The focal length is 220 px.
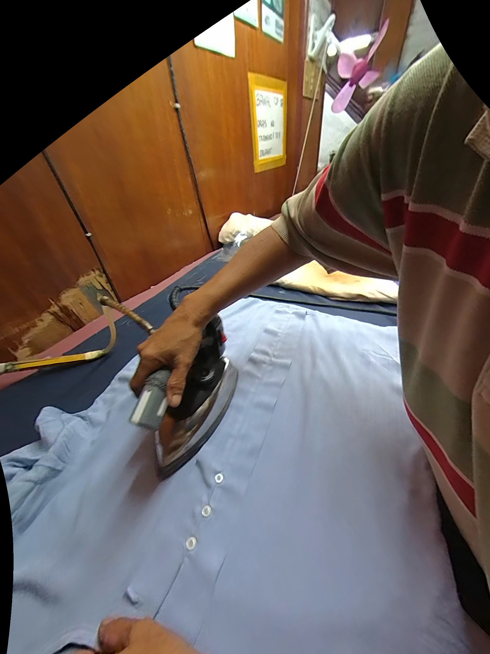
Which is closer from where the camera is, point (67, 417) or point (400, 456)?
point (400, 456)

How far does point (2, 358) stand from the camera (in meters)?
0.47

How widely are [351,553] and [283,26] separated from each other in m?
1.71

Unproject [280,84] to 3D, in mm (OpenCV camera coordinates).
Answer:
(172, -1169, 1077)

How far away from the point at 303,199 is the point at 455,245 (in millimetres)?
175

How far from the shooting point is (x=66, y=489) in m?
0.29

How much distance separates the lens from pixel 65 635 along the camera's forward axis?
0.20 meters

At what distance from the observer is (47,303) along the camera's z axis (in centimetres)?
51.3

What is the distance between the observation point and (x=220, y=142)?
32.34 inches

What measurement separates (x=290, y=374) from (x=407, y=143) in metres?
0.33

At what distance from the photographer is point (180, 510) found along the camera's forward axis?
0.27 meters

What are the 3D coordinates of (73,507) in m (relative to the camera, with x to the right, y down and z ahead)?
(-0.214, 0.225, 0.279)

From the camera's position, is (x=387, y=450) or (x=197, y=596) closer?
(x=197, y=596)

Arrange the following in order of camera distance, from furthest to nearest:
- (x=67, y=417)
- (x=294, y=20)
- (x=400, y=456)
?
1. (x=294, y=20)
2. (x=67, y=417)
3. (x=400, y=456)

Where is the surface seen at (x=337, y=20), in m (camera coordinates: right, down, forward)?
(0.448, -1.487, 1.085)

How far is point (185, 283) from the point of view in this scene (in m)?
0.74

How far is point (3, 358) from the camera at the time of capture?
475mm

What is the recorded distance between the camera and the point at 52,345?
538 mm

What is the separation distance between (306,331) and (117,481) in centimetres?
41.7

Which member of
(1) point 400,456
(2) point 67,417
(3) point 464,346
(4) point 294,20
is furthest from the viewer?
(4) point 294,20

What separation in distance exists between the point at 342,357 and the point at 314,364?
0.06 metres

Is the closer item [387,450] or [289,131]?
[387,450]

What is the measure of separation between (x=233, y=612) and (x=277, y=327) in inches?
16.35
